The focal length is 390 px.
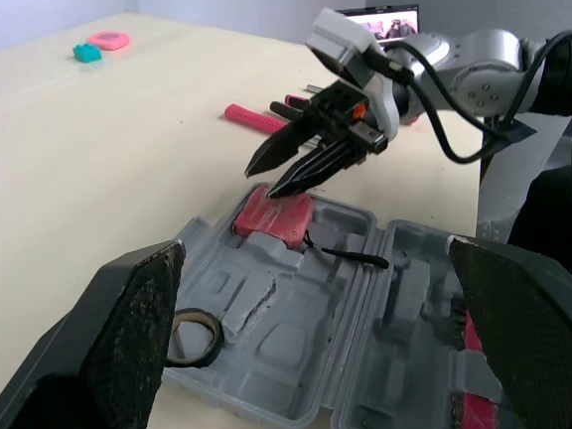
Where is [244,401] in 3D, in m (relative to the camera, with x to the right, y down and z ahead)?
(-0.022, 0.100, 0.209)

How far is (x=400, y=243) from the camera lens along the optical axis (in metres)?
0.321

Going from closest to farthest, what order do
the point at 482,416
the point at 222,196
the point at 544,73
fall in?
1. the point at 482,416
2. the point at 544,73
3. the point at 222,196

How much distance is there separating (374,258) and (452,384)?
3.71 inches

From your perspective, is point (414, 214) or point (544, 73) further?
point (414, 214)

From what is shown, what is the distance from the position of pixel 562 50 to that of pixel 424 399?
0.262 m

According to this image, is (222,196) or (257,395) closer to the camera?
(257,395)

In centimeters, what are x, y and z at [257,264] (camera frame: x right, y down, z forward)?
(-2.0, 3.6, 28.4)

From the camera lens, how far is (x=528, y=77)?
28.1cm

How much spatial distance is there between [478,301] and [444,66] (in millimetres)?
257

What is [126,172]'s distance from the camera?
37.8 centimetres

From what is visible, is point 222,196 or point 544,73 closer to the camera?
point 544,73

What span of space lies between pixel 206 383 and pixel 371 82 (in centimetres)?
23.2

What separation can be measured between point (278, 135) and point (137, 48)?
476 millimetres

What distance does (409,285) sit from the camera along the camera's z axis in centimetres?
27.9

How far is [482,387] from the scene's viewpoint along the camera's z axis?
0.222 m

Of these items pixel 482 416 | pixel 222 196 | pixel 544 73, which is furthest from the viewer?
pixel 222 196

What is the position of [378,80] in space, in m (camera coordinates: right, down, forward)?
(0.069, -0.098, 0.287)

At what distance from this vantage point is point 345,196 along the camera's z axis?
0.376m

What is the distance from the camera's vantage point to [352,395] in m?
0.213

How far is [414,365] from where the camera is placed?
240mm

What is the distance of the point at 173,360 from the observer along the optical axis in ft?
0.730

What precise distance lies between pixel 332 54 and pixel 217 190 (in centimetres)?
16.0
